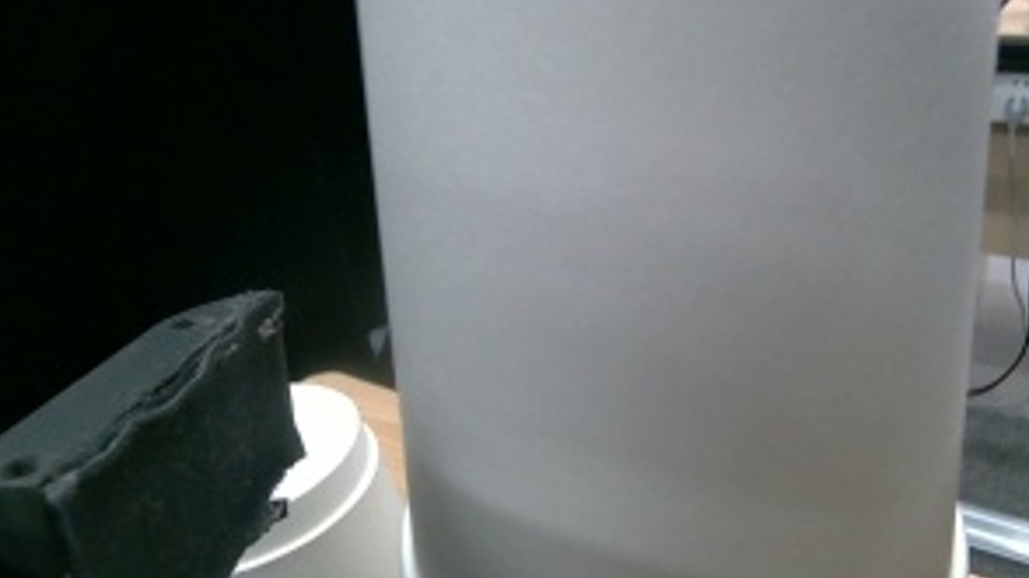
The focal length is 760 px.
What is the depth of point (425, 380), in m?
0.09
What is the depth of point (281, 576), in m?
0.17
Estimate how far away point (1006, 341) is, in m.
1.75
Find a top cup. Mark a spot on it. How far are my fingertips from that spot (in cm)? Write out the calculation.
Where the fingertips would meet: at (659, 317), depth ≈ 11.2 cm
Top cup: at (673, 236), depth ≈ 6.6 cm
Forward = object depth - fingertip depth = 6.6 - 11.2 = -4.6 cm
Right of the fingertips ≈ -0.2 cm
Down from the fingertips ≈ -1.0 cm
Distance = sqrt(forward^2 + right^2 + down^2) = sqrt((-4.6)^2 + (-0.2)^2 + (-1.0)^2) = 4.7 cm
